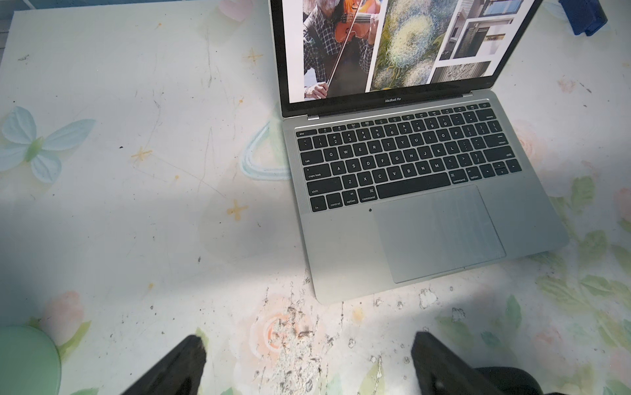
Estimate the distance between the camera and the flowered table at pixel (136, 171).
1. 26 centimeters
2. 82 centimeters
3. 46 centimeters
1

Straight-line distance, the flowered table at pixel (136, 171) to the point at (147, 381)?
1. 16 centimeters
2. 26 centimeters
2

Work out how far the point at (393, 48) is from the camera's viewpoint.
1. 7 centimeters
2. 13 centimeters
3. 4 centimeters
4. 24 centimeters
4

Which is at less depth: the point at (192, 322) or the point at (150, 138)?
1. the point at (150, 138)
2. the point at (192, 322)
2

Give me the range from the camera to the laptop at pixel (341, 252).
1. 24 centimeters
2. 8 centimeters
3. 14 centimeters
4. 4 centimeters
1

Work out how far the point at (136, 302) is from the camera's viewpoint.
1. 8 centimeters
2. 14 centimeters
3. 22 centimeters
3

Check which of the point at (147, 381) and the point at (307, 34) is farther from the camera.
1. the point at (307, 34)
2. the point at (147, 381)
1

